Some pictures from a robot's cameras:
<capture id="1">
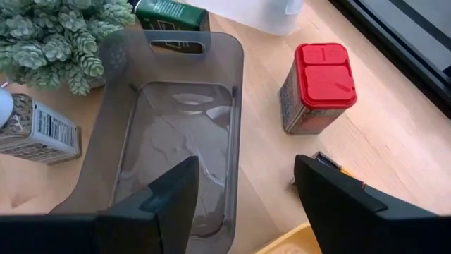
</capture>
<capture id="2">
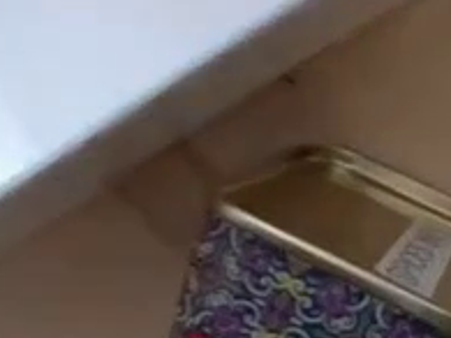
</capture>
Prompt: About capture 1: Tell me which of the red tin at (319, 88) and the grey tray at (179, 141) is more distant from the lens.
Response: The grey tray

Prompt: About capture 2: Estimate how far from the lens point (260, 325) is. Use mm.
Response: 105mm

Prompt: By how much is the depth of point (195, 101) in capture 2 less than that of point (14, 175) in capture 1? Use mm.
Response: 82mm

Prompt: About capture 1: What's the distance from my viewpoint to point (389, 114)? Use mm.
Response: 278mm

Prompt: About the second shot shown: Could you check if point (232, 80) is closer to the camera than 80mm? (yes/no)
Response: No

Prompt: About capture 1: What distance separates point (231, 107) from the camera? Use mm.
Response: 282mm

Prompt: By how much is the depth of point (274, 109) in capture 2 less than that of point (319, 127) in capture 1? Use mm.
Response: 77mm

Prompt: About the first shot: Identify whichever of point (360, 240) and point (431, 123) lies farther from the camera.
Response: Point (431, 123)

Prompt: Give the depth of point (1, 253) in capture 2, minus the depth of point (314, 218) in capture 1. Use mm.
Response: 127mm

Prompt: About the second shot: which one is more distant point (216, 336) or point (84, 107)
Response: Point (84, 107)

